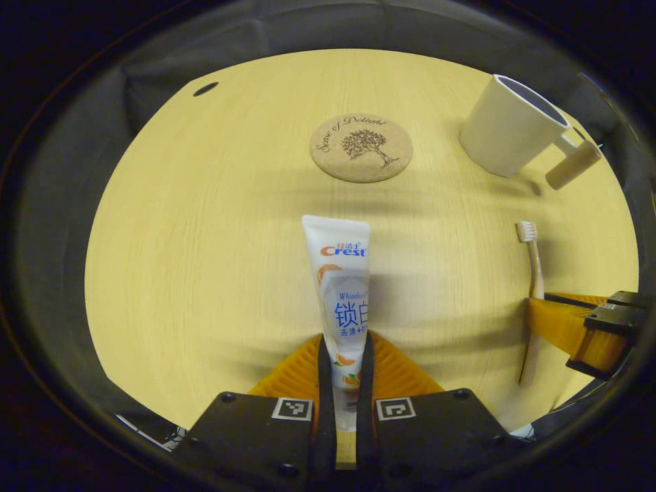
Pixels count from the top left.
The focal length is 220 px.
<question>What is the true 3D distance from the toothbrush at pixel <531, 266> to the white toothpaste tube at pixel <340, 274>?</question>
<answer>18.5 cm</answer>
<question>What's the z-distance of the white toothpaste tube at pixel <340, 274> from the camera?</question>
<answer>9.9 cm</answer>
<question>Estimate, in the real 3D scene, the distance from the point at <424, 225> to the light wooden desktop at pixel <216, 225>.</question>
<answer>16.8 cm</answer>
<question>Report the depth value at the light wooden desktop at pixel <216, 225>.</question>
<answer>16.8 cm</answer>
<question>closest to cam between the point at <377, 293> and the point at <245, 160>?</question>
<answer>The point at <377, 293></answer>
